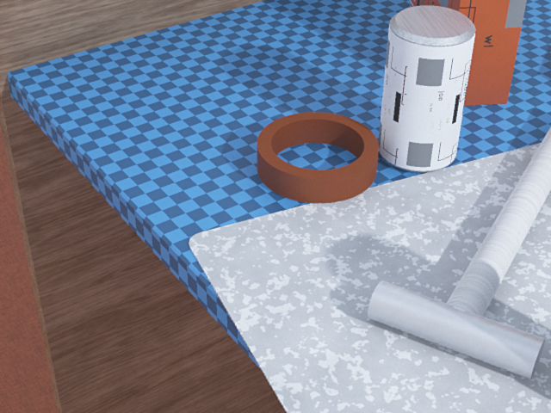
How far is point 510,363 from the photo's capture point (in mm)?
562

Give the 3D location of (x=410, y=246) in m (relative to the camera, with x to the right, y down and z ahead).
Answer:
(0.100, 0.030, 0.676)

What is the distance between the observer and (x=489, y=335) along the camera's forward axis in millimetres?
568

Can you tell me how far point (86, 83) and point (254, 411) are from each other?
0.726m

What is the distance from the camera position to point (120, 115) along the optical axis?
2.697ft

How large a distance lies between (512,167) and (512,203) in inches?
3.53

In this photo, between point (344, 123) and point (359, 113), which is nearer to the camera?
point (344, 123)

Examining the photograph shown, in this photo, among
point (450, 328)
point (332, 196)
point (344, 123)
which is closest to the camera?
point (450, 328)

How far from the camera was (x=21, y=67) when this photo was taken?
890 mm

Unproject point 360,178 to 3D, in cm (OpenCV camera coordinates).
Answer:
(6.7, -2.2, 71.7)

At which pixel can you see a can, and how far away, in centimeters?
(424,87), 70.0 centimeters

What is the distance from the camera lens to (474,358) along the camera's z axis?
581 millimetres

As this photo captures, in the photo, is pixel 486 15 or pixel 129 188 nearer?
pixel 129 188

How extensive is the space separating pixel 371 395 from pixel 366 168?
0.215m

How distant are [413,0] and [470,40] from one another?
9.85 inches

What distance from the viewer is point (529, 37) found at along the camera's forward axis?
3.141 ft

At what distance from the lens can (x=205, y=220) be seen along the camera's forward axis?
2.296ft

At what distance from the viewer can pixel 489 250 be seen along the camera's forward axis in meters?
0.633
